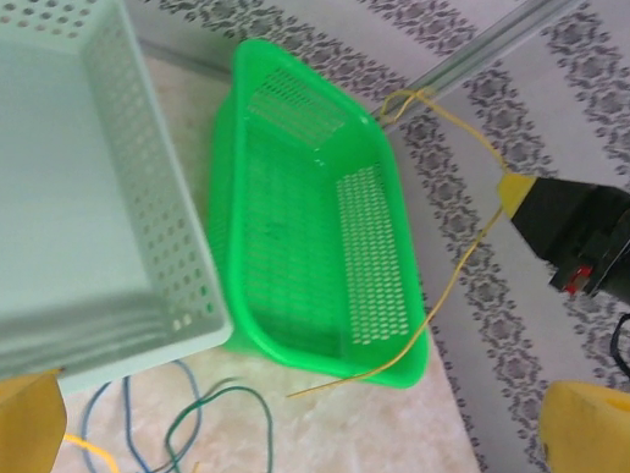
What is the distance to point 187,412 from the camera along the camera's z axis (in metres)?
0.401

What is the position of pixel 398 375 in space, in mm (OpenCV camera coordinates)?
(81, 135, 470)

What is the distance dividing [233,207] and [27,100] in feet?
0.679

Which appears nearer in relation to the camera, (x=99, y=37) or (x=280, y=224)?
(x=99, y=37)

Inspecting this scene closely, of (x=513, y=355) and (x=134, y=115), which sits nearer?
(x=134, y=115)

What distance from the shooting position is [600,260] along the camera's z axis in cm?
28.7

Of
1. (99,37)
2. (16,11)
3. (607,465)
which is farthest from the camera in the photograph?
(99,37)

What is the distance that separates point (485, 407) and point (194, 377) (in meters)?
0.516

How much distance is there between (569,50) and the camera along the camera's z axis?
697mm

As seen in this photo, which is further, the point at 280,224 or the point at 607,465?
the point at 280,224

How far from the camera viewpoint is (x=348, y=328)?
578mm

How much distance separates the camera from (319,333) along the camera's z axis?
55.2 cm

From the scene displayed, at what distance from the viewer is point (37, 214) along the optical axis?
1.231 ft

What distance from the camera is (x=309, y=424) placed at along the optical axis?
492 millimetres

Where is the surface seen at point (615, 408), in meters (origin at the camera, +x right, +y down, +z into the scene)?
(0.049, 0.028, 0.079)

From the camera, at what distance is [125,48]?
0.419 m

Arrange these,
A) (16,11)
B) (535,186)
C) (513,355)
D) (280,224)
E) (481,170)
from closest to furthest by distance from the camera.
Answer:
1. (535,186)
2. (16,11)
3. (280,224)
4. (513,355)
5. (481,170)

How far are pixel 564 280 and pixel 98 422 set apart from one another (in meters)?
0.336

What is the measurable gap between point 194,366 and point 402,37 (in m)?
0.556

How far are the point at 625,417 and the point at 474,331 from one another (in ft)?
2.411

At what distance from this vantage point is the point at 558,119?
27.68 inches

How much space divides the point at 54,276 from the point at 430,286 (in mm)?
612

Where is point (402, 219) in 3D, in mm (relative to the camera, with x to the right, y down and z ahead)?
(108, -21, 603)
